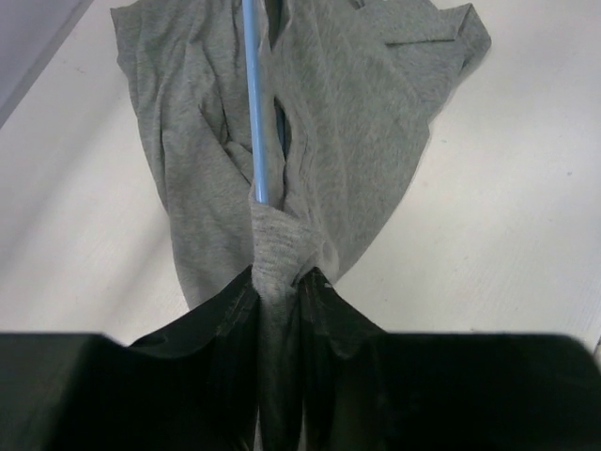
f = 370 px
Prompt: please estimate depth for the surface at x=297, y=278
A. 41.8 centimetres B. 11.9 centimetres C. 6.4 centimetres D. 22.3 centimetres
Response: B

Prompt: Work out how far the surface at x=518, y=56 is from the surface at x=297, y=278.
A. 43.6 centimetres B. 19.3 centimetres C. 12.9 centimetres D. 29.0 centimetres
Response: A

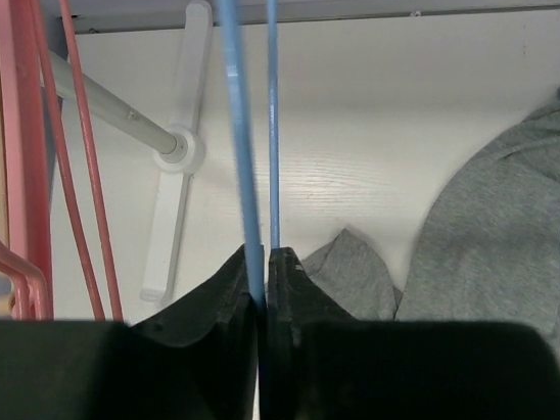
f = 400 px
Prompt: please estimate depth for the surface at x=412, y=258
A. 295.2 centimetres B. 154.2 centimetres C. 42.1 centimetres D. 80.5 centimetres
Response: C

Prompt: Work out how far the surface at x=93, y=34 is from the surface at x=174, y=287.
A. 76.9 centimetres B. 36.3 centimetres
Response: B

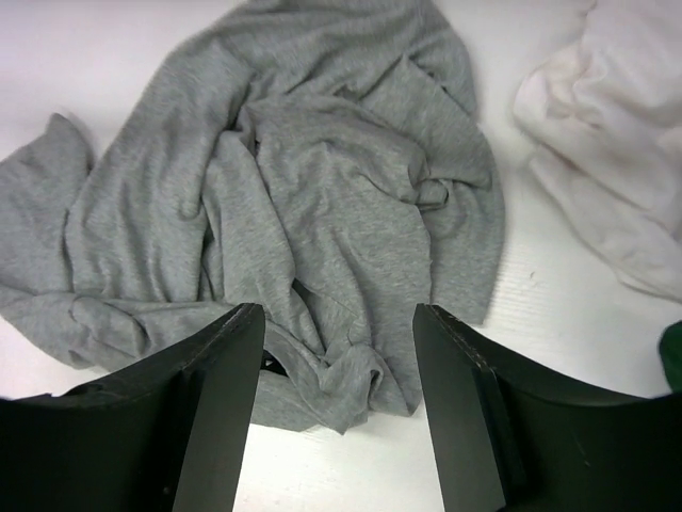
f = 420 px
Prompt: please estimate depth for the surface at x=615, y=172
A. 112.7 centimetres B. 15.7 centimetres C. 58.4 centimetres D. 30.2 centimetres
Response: D

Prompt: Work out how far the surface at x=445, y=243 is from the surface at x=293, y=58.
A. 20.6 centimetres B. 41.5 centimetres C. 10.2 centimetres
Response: A

